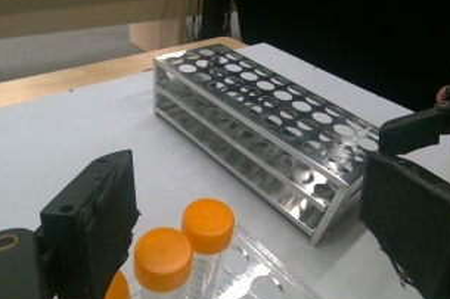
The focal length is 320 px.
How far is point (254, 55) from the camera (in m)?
0.59
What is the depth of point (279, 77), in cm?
35.0
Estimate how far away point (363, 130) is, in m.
0.29
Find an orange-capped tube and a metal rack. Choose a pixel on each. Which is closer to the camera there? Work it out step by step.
Orange-capped tube: pixel (161, 259), depth ≈ 10.9 cm
Metal rack: pixel (288, 140), depth ≈ 26.0 cm
Compare the depths: 10.9 < 26.0
Closer: orange-capped tube
